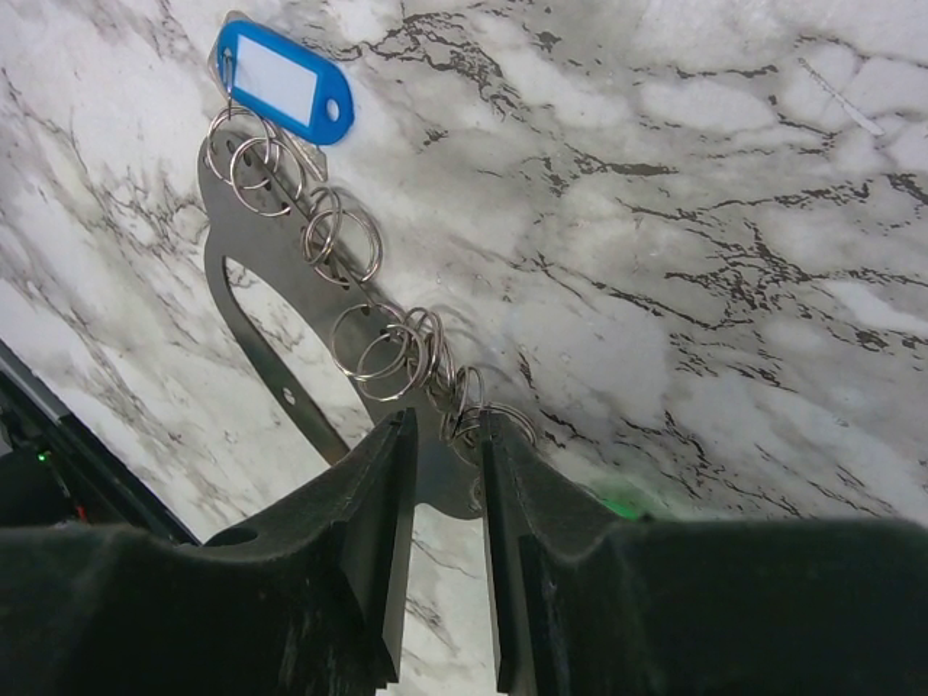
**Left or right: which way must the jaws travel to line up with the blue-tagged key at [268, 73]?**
left

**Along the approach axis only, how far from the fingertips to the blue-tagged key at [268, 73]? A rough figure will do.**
8 cm

